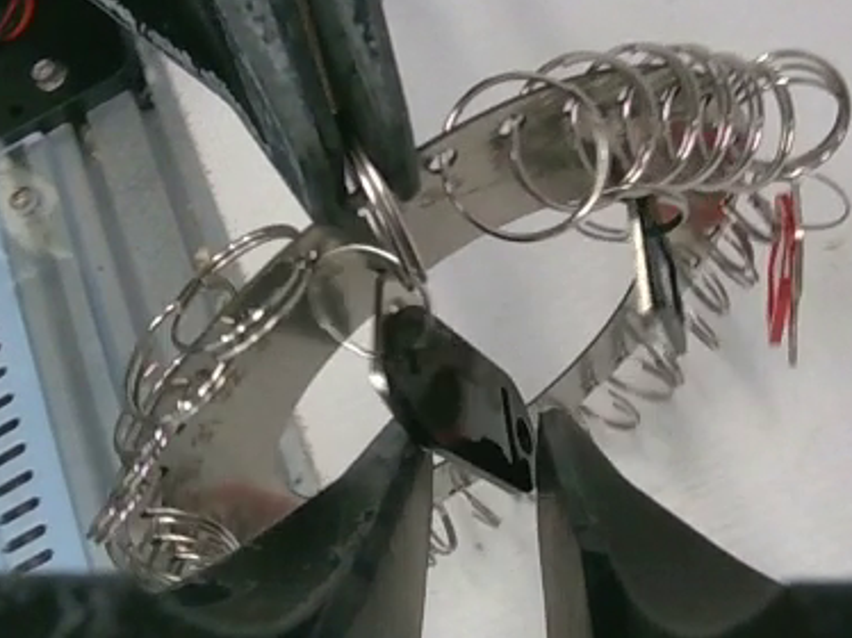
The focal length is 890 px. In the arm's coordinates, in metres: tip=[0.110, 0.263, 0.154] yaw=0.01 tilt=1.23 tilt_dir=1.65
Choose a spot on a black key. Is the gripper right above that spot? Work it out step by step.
Black key: pixel (456, 413)
Going straight down, the gripper lands at: (484, 425)
Offset right in the picture ≈ 0.000 m
Offset up in the picture ≈ -0.002 m
Picture right, in the arm's axes = (cos(yaw), sin(yaw)) = (cos(0.01), sin(0.01)) = (1.000, 0.010)
Picture up, in the arm's axes = (-sin(yaw), cos(yaw)) = (-0.010, 1.000)
Move = offset right * picture right + offset up * picture up = 0.000 * (1.000, 0.010) + (-0.002) * (-0.010, 1.000) = (0.000, -0.002) m
Target = tip + move = (0.110, 0.263) + (0.000, -0.002) = (0.110, 0.261) m
Distance to move = sqrt(0.000^2 + (-0.002)^2) = 0.002 m
Lined up (within 0.02 m)? 0.002 < 0.02, so yes
